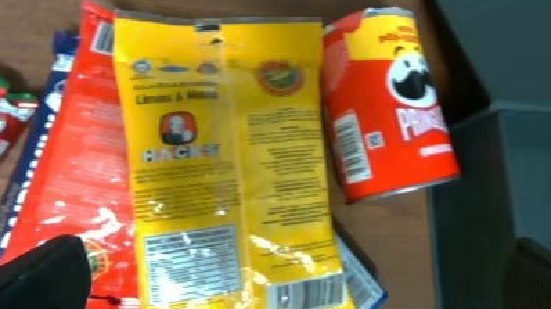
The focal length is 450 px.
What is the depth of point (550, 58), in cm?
28.0
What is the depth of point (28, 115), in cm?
25.4
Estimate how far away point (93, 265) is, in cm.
22.2
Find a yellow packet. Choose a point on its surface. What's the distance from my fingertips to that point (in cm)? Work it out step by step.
Where the fingertips would meet: pixel (286, 261), depth ≈ 9.5 cm
Yellow packet: pixel (240, 280), depth ≈ 21.3 cm
Ahead = object depth - fingertip depth = 21.3 - 9.5 = 11.8 cm
Right of the fingertips ≈ -2.3 cm
Down from the fingertips ≈ 5.1 cm
Straight-line distance = sqrt(ahead^2 + right^2 + down^2) = sqrt(11.8^2 + (-2.3)^2 + 5.1^2) = 13.1 cm
